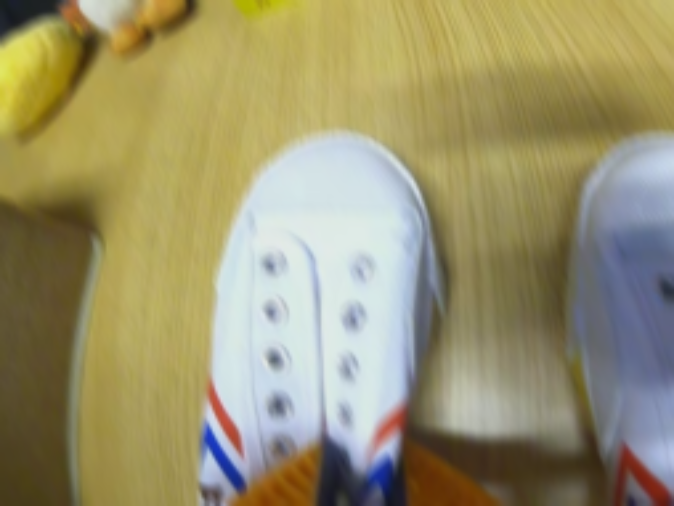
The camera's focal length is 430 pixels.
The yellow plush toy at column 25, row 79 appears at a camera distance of 34cm.
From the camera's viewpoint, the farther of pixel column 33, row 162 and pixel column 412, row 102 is pixel column 33, row 162.
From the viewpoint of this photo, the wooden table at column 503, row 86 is 19cm away.
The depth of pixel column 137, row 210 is 26cm.
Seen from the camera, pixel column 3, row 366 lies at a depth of 20cm.
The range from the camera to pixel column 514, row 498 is 12cm.
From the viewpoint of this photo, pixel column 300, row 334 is 14cm away.
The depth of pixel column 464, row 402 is 15cm.
